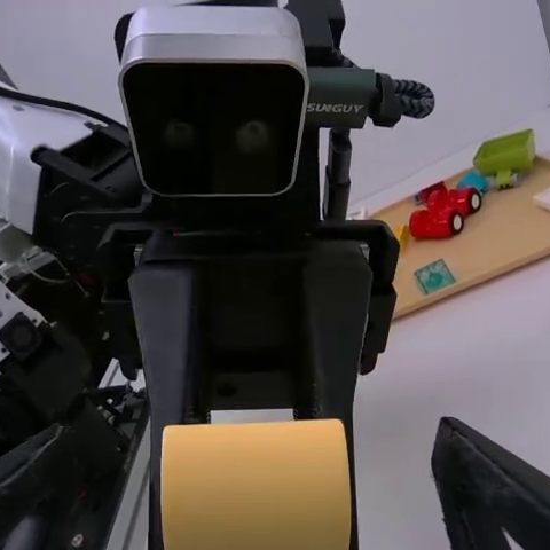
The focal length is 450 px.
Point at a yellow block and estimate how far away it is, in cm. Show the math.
Position in the image: (243, 486)
Endpoints: (162, 484), (348, 484)
Size in the image = 348 − 162 = 186 px
Physical size ≈ 3.0 cm
Distance from the camera = focal length × physical size ÷ size in the image = 450 × 3.0 ÷ 186 = 7.3 cm
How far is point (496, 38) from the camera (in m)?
0.67
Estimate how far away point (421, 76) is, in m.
0.70
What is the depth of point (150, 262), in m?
0.13
